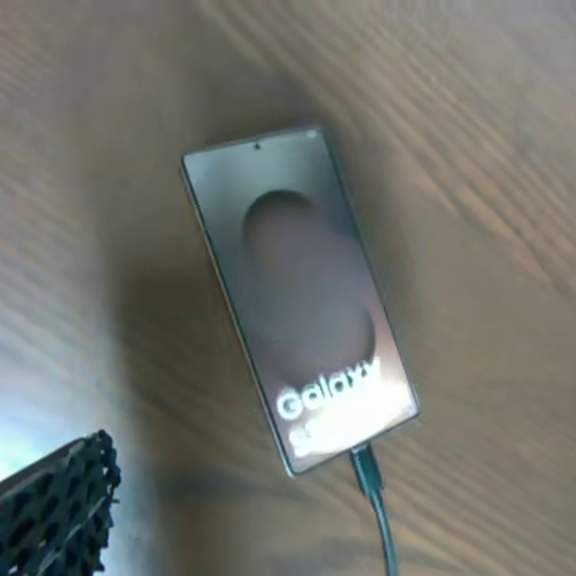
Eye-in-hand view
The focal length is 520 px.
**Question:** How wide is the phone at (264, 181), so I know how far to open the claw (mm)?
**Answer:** Approximately 75 millimeters.

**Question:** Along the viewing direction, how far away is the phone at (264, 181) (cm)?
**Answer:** I'd estimate 25.7 centimeters.

